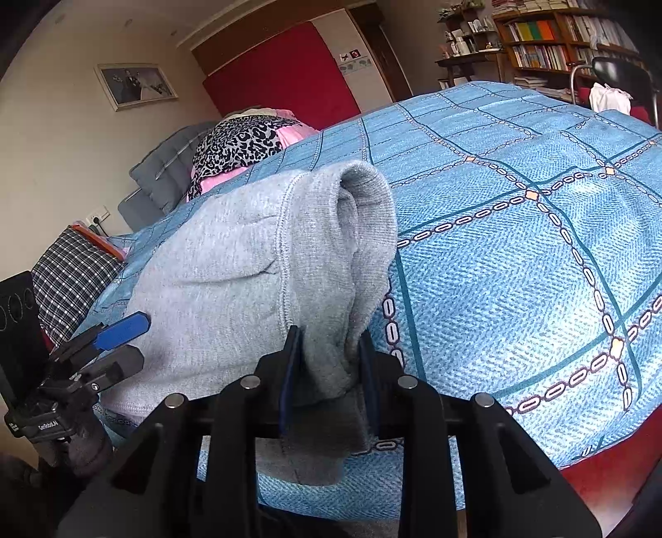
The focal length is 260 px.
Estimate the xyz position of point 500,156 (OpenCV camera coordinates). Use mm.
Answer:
(182, -121, 203)

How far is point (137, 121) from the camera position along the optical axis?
1433 millimetres

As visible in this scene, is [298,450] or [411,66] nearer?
[298,450]

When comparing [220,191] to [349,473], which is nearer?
[349,473]

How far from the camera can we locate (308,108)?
9.802 feet

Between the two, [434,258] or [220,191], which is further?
[220,191]

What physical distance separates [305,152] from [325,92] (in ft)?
10.002

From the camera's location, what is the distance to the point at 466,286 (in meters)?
0.129

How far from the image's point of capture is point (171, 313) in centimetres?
16.1

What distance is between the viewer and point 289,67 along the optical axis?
2636 millimetres

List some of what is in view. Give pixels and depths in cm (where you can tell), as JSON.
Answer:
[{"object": "checked pillow", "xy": [70, 277]}, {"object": "pants", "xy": [331, 248], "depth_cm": 12.2}]

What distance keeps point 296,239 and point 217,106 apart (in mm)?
4050

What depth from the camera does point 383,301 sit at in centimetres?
15.2

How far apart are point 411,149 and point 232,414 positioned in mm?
415

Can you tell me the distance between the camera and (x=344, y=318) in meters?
0.115

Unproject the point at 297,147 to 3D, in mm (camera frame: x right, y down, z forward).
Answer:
(-96, -384, 719)

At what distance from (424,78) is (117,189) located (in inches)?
187.23

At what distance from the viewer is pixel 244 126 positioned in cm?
115.9
